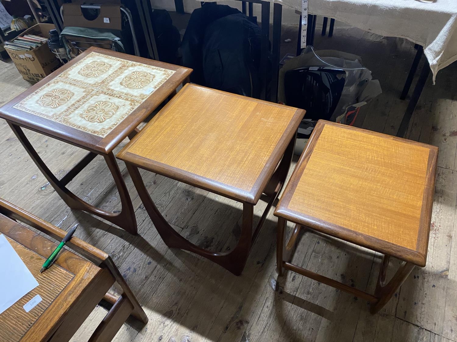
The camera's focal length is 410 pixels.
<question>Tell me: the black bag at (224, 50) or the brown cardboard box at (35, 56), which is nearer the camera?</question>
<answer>The black bag.</answer>
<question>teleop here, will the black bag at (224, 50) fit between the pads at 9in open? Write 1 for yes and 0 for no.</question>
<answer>0</answer>
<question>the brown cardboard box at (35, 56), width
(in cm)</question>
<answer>30.1cm.</answer>
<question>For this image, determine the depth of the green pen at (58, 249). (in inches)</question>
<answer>36.0in.</answer>
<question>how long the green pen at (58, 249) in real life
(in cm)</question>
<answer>13.6cm.</answer>
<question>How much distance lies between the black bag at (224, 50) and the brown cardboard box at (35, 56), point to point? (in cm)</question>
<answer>101.8cm.</answer>
